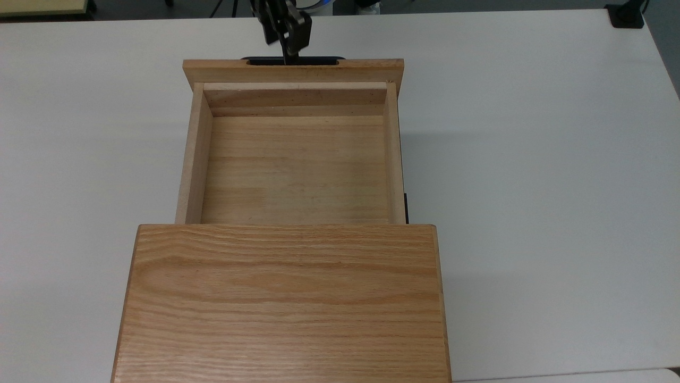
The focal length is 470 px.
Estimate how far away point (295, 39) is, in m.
0.604
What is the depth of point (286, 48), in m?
0.652
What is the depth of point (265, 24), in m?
0.671
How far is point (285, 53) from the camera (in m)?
0.659
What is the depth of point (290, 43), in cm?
61.6
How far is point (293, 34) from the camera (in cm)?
59.3
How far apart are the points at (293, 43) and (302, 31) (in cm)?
2.0
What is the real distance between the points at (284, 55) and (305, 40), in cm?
5.3
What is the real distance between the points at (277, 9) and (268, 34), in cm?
9.4
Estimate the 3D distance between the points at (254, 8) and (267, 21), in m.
0.024
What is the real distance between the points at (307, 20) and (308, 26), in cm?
1.0
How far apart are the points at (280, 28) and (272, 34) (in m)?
0.077
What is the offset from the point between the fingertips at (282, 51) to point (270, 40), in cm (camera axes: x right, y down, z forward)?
-1.8, -1.7, 0.2
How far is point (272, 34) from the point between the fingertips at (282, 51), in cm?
2.8
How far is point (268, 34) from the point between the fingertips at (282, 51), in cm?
3.0
